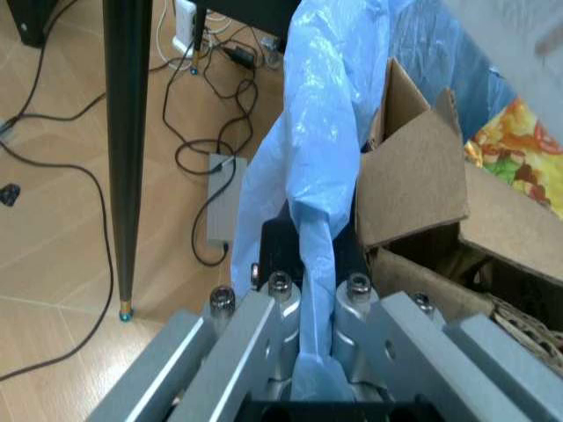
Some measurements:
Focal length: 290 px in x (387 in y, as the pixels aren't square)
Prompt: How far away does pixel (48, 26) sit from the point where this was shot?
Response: The camera is 102.7 centimetres from pixel (48, 26).

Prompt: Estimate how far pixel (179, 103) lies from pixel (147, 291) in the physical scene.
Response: Looks like 55.1 centimetres.

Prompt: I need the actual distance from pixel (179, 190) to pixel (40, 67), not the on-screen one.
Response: Roughly 57.6 centimetres.

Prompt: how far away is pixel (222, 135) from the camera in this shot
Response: Pixel (222, 135) sits about 107.9 centimetres away.

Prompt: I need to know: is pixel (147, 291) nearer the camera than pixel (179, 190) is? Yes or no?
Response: yes

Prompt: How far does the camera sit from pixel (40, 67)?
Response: About 95.9 centimetres.

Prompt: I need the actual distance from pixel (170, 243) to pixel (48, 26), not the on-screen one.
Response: That's roughly 78.4 centimetres.

